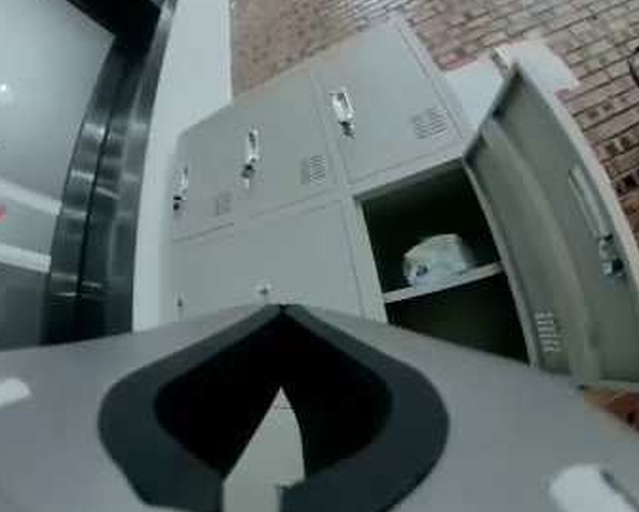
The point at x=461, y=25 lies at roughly 0.91 m from the camera.
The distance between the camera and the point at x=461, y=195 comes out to 0.66 m.
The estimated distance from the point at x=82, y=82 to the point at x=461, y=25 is 1.65 m.
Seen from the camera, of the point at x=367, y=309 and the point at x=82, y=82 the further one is the point at x=82, y=82.
